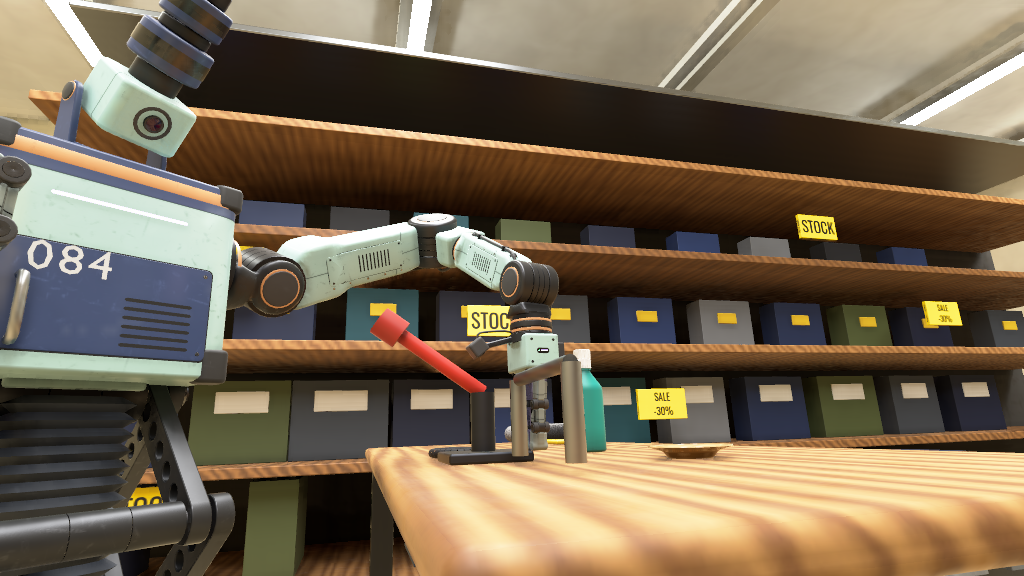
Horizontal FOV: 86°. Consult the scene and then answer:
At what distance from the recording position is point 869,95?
4.649m

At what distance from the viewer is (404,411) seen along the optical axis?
247.4 cm

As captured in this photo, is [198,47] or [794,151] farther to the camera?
[794,151]

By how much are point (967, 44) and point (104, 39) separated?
18.039ft

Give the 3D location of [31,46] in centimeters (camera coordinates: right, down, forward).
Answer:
(-329.8, -165.8, 374.7)

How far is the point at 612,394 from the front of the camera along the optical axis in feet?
9.051

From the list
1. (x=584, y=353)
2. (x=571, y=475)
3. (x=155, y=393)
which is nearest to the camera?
(x=571, y=475)

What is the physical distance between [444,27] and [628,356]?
2554mm

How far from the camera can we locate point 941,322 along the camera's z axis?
316.5 cm

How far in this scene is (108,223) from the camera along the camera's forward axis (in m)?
0.660

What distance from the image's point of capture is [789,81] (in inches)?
174.01

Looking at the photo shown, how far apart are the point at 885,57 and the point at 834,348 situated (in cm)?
272.9

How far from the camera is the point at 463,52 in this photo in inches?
155.60

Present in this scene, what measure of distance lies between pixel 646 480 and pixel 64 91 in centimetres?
85.0

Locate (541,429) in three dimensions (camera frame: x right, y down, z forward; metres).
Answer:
(0.041, 0.198, 0.765)

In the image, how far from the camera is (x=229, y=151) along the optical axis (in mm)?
2547

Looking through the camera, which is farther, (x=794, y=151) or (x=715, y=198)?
(x=794, y=151)

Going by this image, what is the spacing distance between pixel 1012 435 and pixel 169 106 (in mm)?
4085

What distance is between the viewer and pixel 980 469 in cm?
44.4

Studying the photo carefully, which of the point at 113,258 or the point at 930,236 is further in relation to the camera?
the point at 930,236

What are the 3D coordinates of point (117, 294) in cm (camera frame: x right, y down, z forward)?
(-47.1, 0.8, 65.2)

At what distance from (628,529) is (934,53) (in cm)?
535.6

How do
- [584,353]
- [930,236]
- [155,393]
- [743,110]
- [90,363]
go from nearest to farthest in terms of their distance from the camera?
1. [90,363]
2. [155,393]
3. [584,353]
4. [743,110]
5. [930,236]
